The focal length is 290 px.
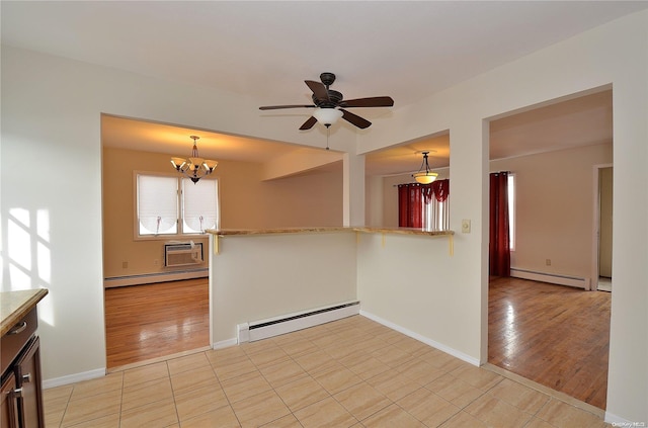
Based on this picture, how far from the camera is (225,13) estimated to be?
5.75ft

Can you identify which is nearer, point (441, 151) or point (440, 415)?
point (440, 415)

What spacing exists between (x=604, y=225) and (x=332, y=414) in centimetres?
698

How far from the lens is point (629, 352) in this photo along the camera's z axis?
1758 mm

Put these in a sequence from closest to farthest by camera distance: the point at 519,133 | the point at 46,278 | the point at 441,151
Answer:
the point at 46,278, the point at 519,133, the point at 441,151

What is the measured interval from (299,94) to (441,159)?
3910 mm

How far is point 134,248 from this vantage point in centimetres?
539

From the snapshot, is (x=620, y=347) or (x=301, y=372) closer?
(x=620, y=347)

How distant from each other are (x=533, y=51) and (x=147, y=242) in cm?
624

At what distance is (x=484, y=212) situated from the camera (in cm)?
254

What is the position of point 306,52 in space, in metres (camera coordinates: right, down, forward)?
(-0.13, -1.22, 2.16)

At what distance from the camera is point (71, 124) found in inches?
89.2

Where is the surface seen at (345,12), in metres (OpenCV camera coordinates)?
(0.13, -1.21, 1.74)

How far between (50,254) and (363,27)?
9.31 ft

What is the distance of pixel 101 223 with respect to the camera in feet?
7.89

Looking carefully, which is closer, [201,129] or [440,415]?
[440,415]

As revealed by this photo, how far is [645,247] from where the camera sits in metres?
1.70

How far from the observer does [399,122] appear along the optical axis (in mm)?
3336

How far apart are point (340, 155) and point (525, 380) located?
3.13 metres

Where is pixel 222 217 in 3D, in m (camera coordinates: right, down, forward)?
(-2.21, 0.07, 6.27)

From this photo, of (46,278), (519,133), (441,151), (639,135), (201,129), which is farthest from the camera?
(441,151)

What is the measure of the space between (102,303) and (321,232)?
2.20 metres

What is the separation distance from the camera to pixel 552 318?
3643 millimetres
